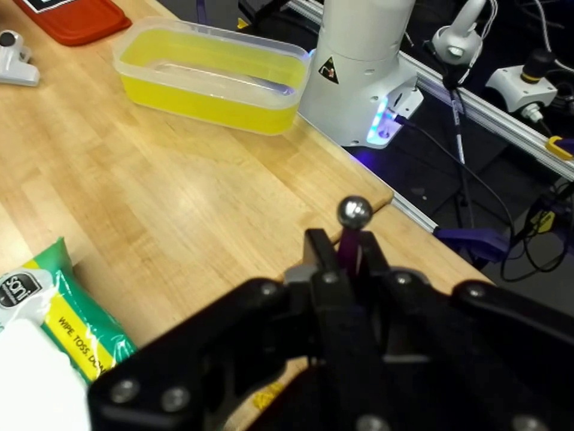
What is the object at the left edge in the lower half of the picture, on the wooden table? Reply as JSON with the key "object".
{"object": "pack of Sani wipes"}
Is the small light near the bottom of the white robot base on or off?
It is on
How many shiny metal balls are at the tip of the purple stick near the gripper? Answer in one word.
One
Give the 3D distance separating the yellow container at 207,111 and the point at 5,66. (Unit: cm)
The distance from the yellow container at 207,111 to the point at 5,66 is 27.5 cm.
